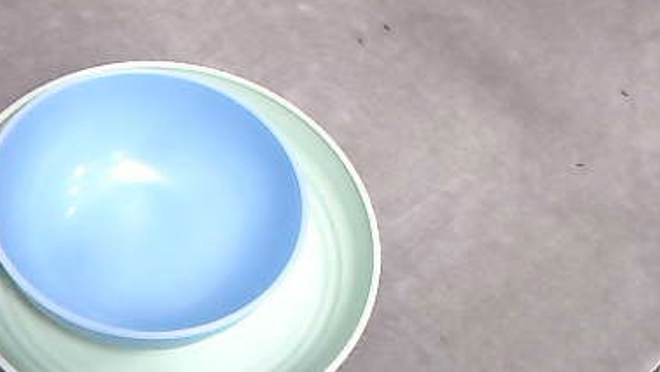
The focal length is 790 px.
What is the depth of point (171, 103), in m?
0.39
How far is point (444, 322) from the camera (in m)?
0.41
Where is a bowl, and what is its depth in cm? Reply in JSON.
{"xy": [142, 203], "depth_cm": 40.0}
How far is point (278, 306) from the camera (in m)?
0.38
